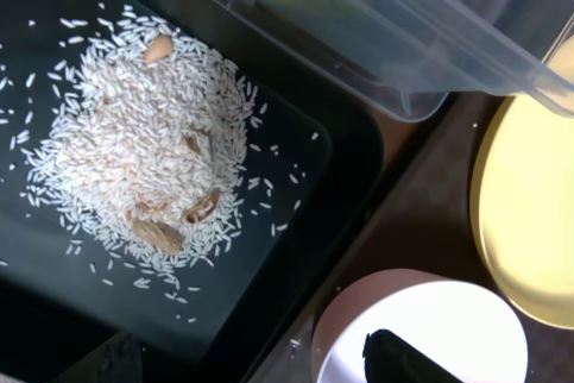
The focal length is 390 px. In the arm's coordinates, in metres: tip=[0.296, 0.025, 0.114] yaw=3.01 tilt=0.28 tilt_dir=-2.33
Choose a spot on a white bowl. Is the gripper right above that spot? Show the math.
White bowl: at (446, 315)
Going straight down, the gripper lands at: (212, 227)
Offset right in the image ≈ 0.137 m
Offset up in the image ≈ -0.054 m
Image right, in the arm's axes = (cos(yaw), sin(yaw)) = (cos(3.01), sin(3.01)) = (-0.991, 0.131)
Image up, in the arm's axes = (-sin(yaw), cos(yaw)) = (-0.131, -0.991)
Move = offset right * image right + offset up * image up = 0.137 * (-0.991, 0.131) + (-0.054) * (-0.131, -0.991) = (-0.129, 0.071) m
Goal = tip + move = (0.296, 0.025) + (-0.129, 0.071) = (0.167, 0.096) m
Distance to move = sqrt((-0.129)^2 + 0.071^2) = 0.147 m
Lined up (within 0.02 m)? 0.147 >= 0.02, so no
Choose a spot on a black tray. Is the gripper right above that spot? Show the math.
Black tray: at (18, 316)
Going straight down, the gripper lands at: (212, 227)
Offset right in the image ≈ -0.104 m
Offset up in the image ≈ -0.046 m
Image right, in the arm's axes = (cos(yaw), sin(yaw)) = (cos(3.01), sin(3.01)) = (-0.991, 0.131)
Image up, in the arm's axes = (-sin(yaw), cos(yaw)) = (-0.131, -0.991)
Move = offset right * image right + offset up * image up = -0.104 * (-0.991, 0.131) + (-0.046) * (-0.131, -0.991) = (0.109, 0.032) m
Goal = tip + move = (0.296, 0.025) + (0.109, 0.032) = (0.405, 0.057) m
Distance to move = sqrt(0.109^2 + 0.032^2) = 0.114 m
Lined up (within 0.02 m)? 0.114 >= 0.02, so no
